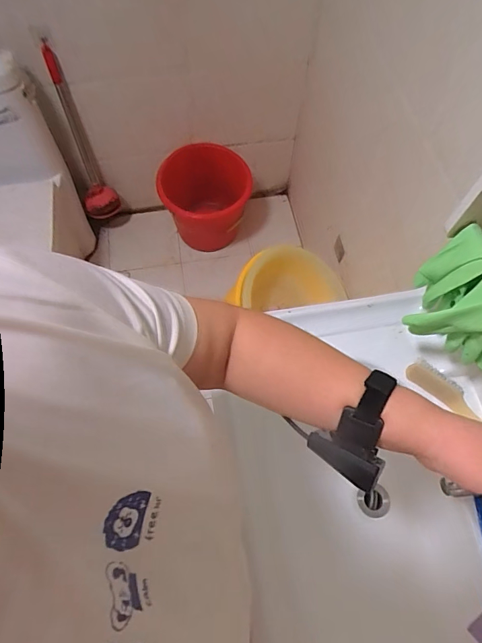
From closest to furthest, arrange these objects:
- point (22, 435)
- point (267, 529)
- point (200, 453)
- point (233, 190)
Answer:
point (22, 435), point (200, 453), point (267, 529), point (233, 190)

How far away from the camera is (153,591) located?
23.9 cm

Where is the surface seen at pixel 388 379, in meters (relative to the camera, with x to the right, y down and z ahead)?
(0.132, 0.052, 0.359)

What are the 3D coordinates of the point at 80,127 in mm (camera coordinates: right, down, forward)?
(-537, -647, 1336)

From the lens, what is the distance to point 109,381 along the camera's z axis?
0.808 feet

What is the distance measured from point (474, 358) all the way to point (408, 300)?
0.634 ft

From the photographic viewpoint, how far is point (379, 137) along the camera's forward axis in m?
1.552

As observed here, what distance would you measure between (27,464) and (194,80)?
4.505 ft

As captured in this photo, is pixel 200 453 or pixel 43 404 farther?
pixel 200 453

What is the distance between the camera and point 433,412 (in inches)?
13.05

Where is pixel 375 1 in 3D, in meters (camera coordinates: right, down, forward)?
(0.333, -0.791, 0.989)

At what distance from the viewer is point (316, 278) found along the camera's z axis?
1.194 m

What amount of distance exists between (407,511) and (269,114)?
140.6 centimetres

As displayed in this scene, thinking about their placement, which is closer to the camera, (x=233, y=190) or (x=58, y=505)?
(x=58, y=505)

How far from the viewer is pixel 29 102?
3.457ft

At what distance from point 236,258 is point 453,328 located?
1.251m

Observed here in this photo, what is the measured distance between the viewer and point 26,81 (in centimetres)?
102.2

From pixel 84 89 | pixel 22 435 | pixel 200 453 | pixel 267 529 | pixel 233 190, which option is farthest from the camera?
pixel 233 190

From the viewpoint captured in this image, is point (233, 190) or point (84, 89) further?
point (233, 190)

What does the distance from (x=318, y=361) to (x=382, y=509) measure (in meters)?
0.526

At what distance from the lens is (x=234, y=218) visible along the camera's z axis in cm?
150.1

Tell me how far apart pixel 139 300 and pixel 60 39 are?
43.65 inches

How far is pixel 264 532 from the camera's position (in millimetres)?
778
